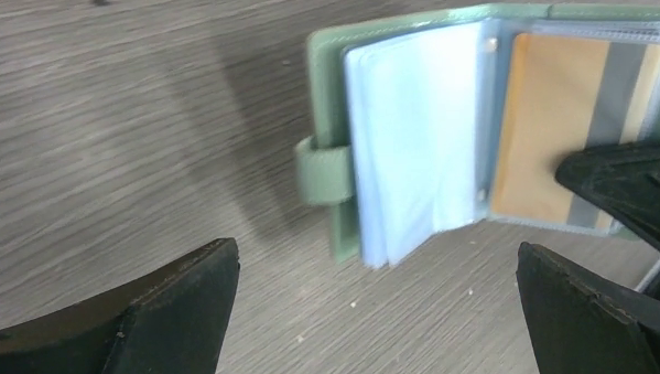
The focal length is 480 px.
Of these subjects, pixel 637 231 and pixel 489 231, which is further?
pixel 489 231

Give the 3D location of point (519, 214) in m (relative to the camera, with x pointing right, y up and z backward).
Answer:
(0.088, -0.013, -0.212)

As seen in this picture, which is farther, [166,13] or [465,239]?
[465,239]

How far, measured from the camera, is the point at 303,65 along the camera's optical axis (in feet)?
0.786

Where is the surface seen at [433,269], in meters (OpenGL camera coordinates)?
(0.065, -0.051, -0.291)

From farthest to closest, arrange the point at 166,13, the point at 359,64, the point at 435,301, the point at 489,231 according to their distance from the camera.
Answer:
the point at 489,231 → the point at 435,301 → the point at 166,13 → the point at 359,64

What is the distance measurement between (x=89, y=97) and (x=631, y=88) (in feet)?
0.680

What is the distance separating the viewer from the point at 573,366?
0.100 m

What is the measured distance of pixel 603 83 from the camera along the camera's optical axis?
17.2 cm

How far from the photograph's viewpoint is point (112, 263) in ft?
0.651

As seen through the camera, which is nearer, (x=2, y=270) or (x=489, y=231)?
(x=2, y=270)

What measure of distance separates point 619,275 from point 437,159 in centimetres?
33.3

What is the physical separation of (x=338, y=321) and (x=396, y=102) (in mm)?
133

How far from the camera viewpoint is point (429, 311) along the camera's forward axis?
291 mm

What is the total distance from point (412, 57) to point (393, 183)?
0.161ft

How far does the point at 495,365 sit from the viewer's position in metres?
0.326

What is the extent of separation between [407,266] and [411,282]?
0.036 feet

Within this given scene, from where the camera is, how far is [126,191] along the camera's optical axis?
20.0 cm

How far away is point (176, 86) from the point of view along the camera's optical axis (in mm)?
209

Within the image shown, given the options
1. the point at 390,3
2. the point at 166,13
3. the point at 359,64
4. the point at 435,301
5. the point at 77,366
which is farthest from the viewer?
the point at 435,301

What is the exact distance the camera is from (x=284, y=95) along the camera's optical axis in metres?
0.235

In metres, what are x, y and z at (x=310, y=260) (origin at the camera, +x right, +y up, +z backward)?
(-0.009, -0.038, -0.245)

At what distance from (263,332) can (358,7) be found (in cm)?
17.5
